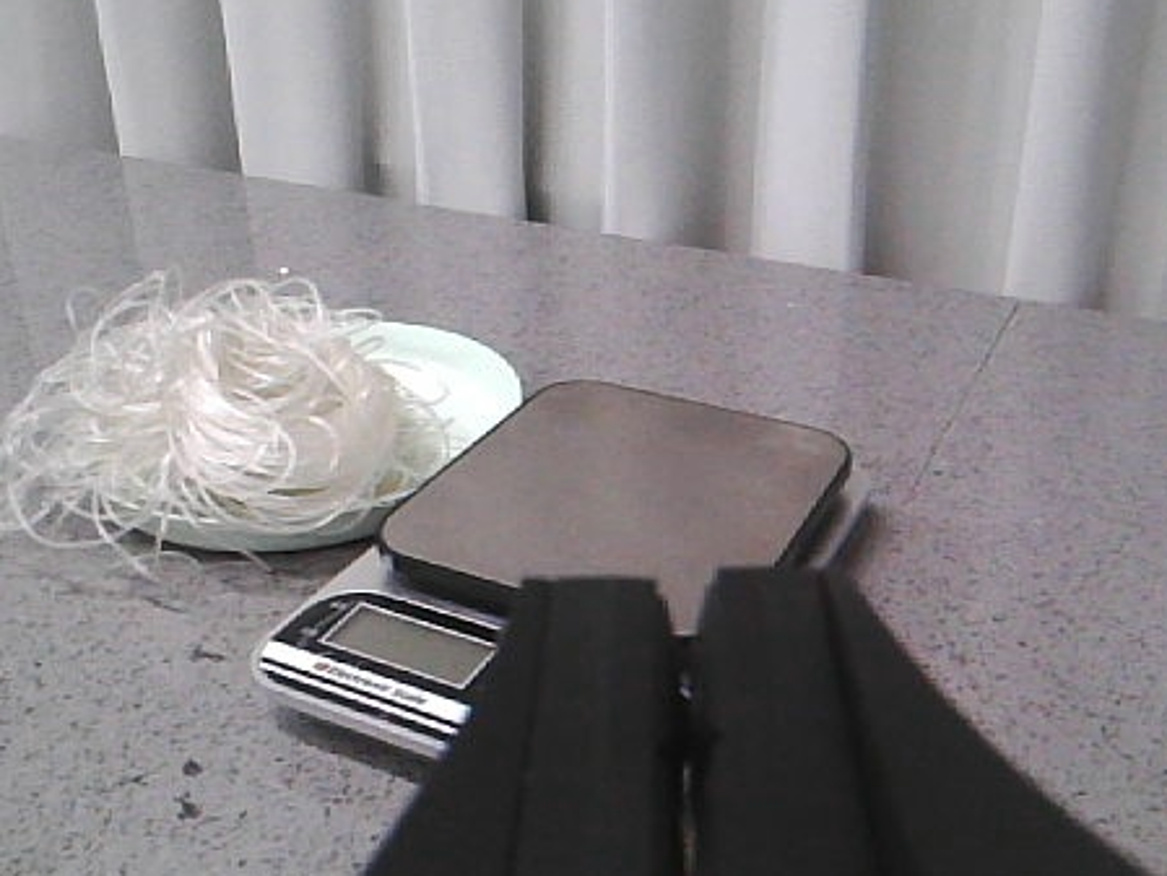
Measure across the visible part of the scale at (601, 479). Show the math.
Actual span ~ 21.8 cm
Edge pixels: (270, 691), (789, 422)
Span in the image = sqrt((789 - 270)**2 + (691 - 422)**2) = 585 px
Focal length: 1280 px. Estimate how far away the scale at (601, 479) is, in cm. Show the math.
Distance from the camera = focal length * actual span / span in the image = 1280 * 21.8 / 585 = 47.7 cm
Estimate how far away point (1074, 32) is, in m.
0.688
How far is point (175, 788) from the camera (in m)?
0.383
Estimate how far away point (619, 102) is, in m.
0.805
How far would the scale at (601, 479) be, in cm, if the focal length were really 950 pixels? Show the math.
Distance from the camera = focal length * actual span / span in the image = 950 * 21.8 / 585 = 35.4 cm
